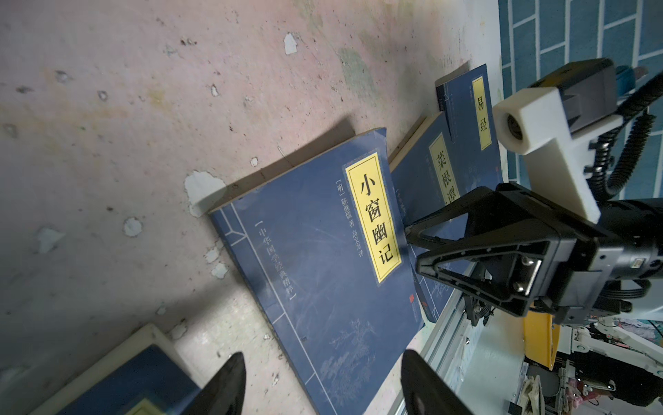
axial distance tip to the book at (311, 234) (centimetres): 7
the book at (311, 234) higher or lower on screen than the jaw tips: higher
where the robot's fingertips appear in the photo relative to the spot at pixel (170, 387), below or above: above
